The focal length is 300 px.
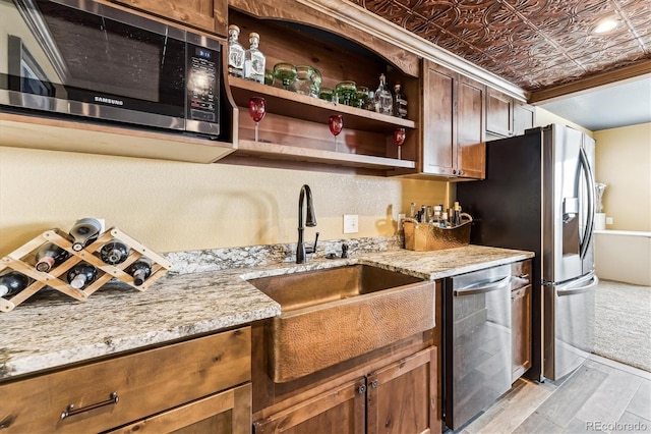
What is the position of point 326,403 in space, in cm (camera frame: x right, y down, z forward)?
(0, 67, 107)

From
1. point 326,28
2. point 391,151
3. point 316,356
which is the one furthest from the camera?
point 391,151

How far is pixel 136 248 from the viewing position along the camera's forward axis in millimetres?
1051

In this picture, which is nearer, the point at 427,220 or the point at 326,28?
the point at 326,28

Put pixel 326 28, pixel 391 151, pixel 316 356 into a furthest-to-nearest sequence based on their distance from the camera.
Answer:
1. pixel 391 151
2. pixel 326 28
3. pixel 316 356

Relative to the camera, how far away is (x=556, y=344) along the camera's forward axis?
6.48 feet

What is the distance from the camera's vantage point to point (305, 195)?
1626mm

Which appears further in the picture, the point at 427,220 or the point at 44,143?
the point at 427,220

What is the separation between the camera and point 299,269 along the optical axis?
1.55 m

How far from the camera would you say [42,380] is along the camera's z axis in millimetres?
642

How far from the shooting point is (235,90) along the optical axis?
1.32 meters

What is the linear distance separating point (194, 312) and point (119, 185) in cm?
77

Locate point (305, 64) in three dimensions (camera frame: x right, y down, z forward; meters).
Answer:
(-0.12, -0.88, 1.72)

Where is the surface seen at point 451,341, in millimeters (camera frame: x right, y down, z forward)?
(618, 613, 1458)

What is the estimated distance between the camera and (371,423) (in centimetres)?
118

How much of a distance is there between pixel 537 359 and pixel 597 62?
2236 mm

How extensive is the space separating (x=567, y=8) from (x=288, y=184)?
180 cm

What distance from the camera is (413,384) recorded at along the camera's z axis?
1329 mm

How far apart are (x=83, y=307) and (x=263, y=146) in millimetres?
870

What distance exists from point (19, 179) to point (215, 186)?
70cm

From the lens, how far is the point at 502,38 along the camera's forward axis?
189 cm

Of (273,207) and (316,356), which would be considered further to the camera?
(273,207)

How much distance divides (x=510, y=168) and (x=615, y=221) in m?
4.41
